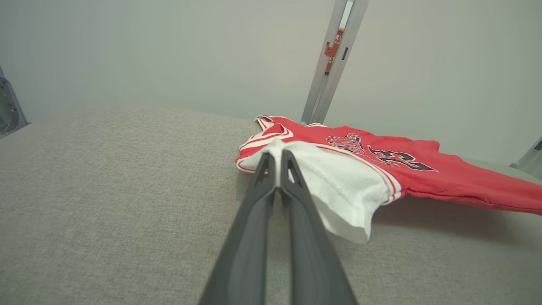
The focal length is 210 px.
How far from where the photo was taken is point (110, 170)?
219 millimetres

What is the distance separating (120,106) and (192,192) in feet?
0.82

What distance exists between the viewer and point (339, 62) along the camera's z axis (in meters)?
0.61

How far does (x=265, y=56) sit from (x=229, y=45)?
10.8cm

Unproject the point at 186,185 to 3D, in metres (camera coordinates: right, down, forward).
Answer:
(-0.089, 0.042, 0.218)

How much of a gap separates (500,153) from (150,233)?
50.11 inches

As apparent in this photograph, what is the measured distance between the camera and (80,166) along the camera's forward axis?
0.22 m

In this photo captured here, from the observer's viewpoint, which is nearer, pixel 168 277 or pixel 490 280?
pixel 168 277

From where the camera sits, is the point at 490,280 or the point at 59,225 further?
the point at 490,280

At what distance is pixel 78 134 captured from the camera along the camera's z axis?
262 mm

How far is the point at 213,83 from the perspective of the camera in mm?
649

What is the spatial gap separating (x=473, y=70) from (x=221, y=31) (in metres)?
0.80

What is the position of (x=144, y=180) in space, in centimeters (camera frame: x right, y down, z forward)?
(-13.3, 3.6, 21.5)

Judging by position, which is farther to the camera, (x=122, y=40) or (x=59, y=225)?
(x=122, y=40)

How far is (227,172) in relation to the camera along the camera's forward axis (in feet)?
0.81

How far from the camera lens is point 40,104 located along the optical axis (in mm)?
657

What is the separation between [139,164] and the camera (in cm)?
23.2
